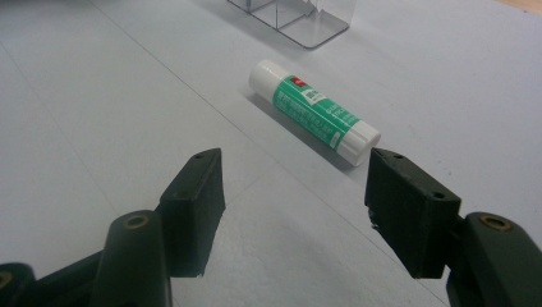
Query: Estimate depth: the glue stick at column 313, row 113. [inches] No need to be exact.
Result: Roughly 7 in from the viewpoint.
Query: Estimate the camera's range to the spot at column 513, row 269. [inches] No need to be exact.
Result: Depth: 2 in.
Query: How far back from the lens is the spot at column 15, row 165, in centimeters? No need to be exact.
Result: Maybe 18 cm.
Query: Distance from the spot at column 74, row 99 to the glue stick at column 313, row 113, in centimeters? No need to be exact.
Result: Around 19 cm.
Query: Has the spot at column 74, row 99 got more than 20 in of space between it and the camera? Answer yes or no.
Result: No
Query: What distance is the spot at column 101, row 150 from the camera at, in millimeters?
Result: About 187 mm from the camera.
